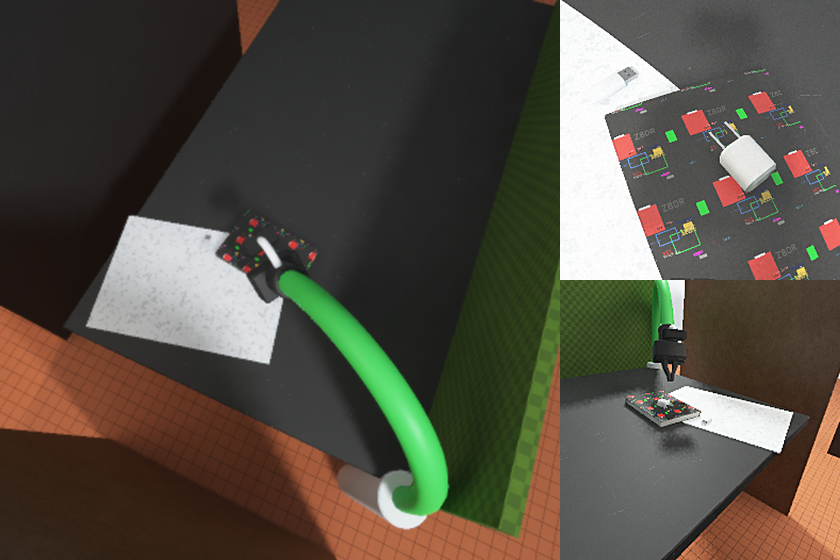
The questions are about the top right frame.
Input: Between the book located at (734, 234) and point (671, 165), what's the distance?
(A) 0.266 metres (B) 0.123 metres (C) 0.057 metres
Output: C
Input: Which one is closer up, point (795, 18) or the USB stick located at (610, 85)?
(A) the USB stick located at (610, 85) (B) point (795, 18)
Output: A
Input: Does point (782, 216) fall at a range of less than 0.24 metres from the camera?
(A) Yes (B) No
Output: A
